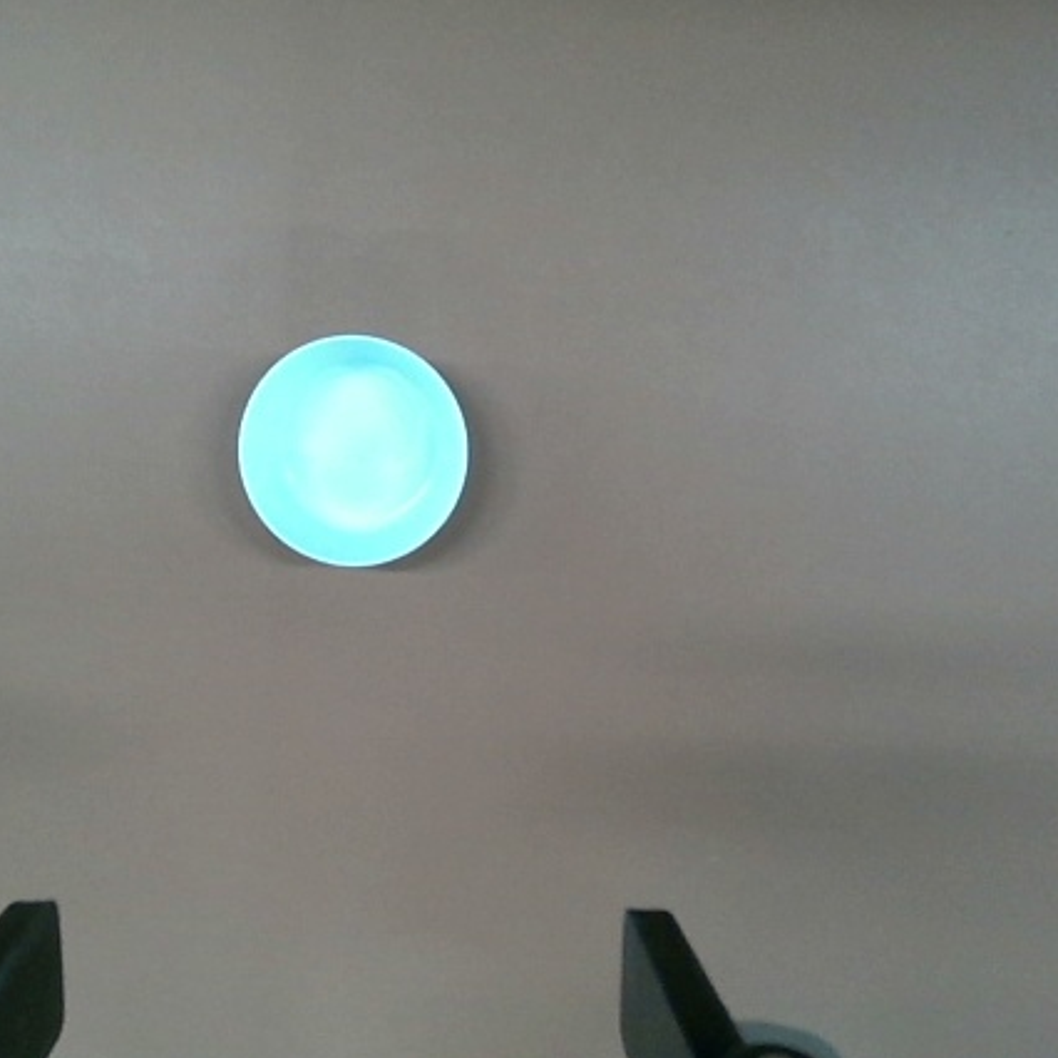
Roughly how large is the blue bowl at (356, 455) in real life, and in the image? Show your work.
Real size ~ 12.3 cm
Edges: (237, 452), (470, 452)
Apparent size = 470 - 237 = 233 px
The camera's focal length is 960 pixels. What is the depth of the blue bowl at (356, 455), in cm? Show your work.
Distance = focal length * real size / apparent size = 960 * 12.3 / 233 = 50.7 cm
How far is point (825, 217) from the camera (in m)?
0.511
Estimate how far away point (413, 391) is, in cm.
52.6
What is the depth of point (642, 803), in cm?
57.6
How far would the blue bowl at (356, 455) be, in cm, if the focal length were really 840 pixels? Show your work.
Distance = focal length * real size / apparent size = 840 * 12.3 / 233 = 44.3 cm
